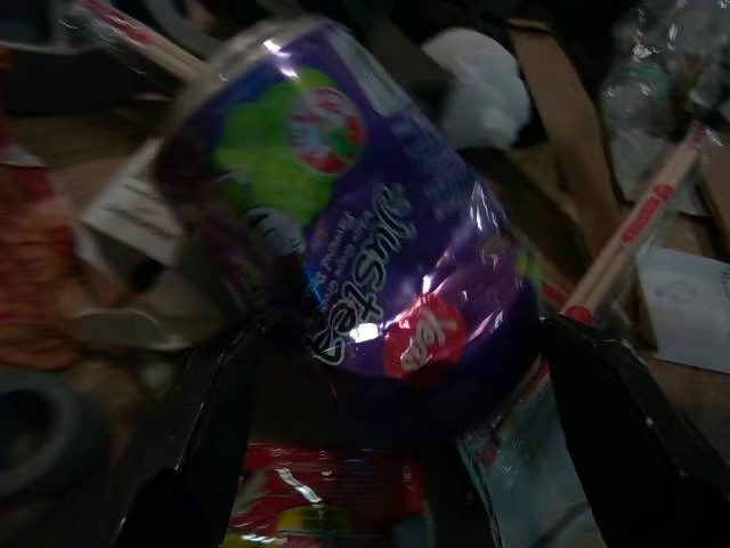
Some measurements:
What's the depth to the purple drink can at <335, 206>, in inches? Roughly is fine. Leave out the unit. 4
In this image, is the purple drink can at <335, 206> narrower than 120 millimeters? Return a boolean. true
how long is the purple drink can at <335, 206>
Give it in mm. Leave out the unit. 93
